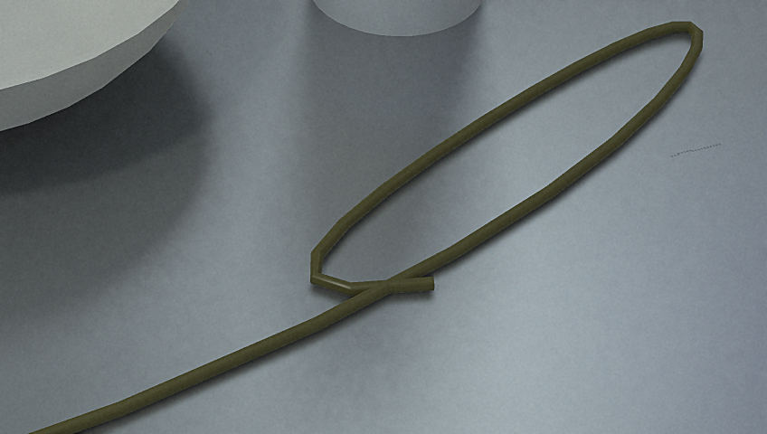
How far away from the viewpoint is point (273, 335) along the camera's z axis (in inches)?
17.08

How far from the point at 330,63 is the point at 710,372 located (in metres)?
0.17

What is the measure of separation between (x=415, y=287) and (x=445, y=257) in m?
0.01

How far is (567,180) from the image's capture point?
48.5 centimetres

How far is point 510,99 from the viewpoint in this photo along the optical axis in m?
0.51

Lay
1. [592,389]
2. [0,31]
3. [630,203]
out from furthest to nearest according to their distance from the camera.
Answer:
[0,31] → [630,203] → [592,389]

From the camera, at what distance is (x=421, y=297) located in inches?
17.77

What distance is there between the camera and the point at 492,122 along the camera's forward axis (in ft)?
1.66

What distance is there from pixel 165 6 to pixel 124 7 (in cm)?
6.5

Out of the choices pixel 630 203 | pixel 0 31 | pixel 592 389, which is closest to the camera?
pixel 592 389

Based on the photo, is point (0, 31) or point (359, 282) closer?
point (359, 282)

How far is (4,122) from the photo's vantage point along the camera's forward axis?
0.46 m

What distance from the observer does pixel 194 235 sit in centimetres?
46.7

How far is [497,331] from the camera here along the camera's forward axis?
443 millimetres

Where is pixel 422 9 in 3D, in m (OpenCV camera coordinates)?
(0.013, -0.067, 0.535)

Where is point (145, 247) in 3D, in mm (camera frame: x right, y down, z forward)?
(-67, 8, 463)

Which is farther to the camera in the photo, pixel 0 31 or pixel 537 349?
pixel 0 31

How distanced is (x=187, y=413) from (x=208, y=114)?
121 mm

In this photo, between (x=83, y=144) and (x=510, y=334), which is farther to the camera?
(x=83, y=144)

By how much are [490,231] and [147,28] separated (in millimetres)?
112

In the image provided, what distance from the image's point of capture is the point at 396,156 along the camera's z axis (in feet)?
1.62

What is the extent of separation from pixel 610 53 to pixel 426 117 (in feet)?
0.22

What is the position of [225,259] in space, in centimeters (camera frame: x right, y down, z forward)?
(-4.4, 1.2, 46.0)
